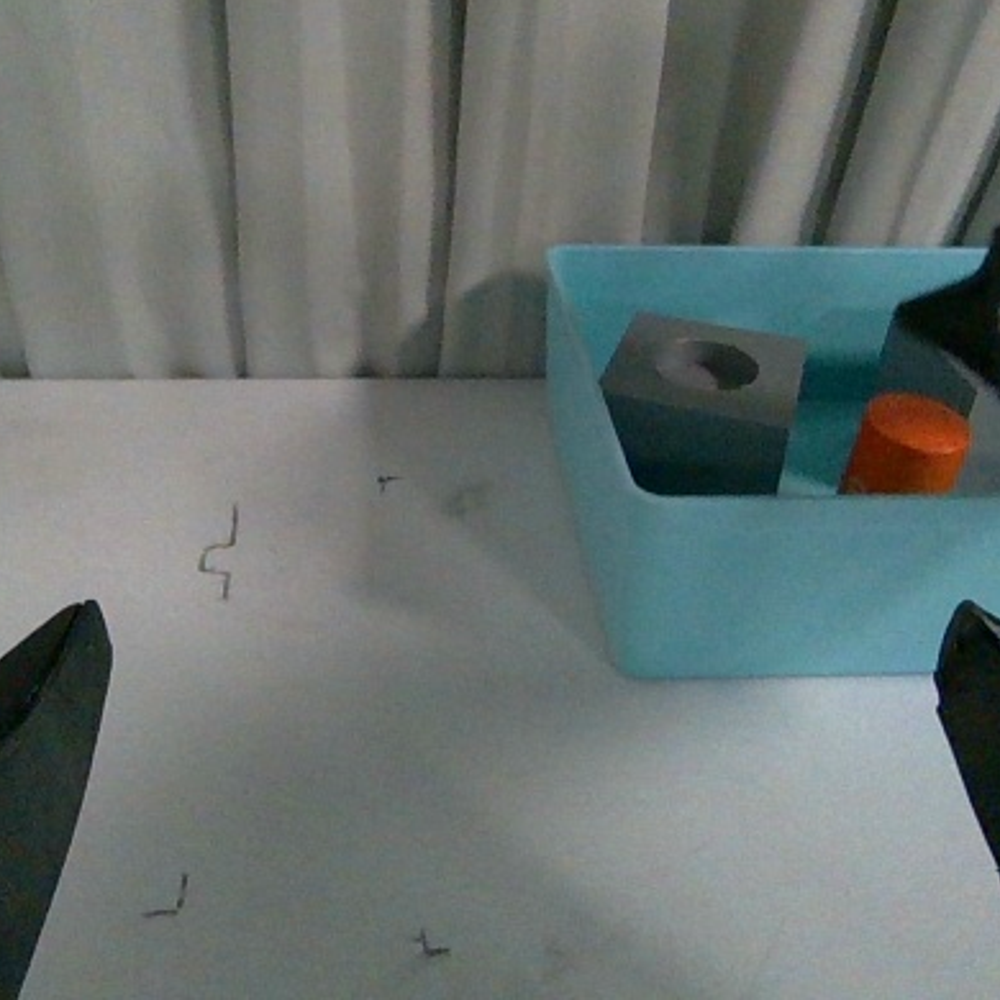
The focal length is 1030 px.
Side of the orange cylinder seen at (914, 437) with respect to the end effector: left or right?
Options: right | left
right
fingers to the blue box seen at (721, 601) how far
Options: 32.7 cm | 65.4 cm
32.7 cm
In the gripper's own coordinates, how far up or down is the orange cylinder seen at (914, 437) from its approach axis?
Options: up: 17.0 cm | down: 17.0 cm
down: 17.0 cm
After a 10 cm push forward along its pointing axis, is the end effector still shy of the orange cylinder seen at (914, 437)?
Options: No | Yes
Yes
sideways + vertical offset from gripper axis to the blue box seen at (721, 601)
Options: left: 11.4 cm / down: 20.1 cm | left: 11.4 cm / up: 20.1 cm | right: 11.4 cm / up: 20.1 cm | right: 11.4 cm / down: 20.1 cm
right: 11.4 cm / down: 20.1 cm
